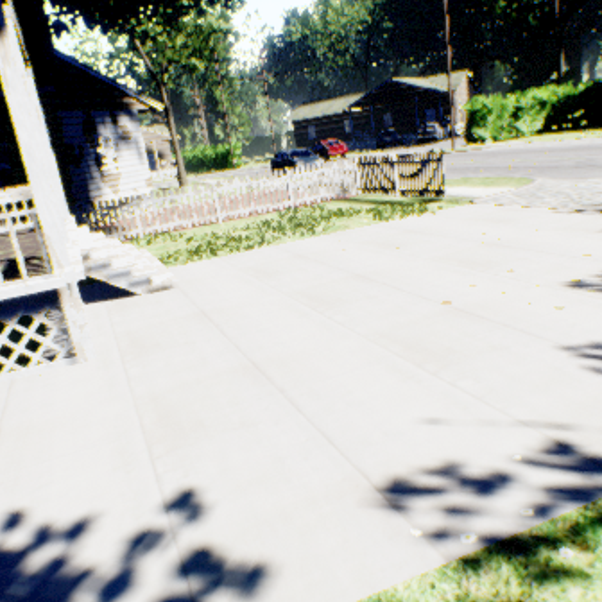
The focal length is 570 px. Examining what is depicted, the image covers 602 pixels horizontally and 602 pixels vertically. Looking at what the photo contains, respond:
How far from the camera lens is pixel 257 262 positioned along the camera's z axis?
11212 mm

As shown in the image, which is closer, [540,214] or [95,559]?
[95,559]

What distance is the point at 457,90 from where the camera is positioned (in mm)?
65933

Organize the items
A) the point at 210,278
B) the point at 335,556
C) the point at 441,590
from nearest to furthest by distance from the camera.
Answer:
the point at 441,590
the point at 335,556
the point at 210,278

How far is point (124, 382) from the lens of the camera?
5960 mm

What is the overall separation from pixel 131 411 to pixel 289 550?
261 cm

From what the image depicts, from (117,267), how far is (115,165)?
53.8 ft

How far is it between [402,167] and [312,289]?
31.9 ft

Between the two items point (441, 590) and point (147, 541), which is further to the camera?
point (147, 541)

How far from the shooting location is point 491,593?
8.77ft

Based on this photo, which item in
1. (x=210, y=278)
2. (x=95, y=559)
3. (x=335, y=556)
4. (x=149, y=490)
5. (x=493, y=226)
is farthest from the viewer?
(x=493, y=226)

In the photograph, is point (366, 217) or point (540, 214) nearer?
point (540, 214)

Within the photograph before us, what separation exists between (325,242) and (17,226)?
8729 millimetres

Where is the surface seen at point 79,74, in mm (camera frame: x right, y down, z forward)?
(-8735, -8873, 22563)

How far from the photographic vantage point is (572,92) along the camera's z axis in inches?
1584

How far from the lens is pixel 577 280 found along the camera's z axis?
23.5 feet

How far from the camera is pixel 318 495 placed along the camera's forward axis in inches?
141

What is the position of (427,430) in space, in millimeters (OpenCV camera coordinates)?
(913, 952, 4180)

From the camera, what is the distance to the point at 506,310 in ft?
21.2

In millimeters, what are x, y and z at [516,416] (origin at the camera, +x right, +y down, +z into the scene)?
(1566, 849, 4211)

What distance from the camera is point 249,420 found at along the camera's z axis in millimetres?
4728

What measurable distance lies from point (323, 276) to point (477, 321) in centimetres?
344

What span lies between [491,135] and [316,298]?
112 feet
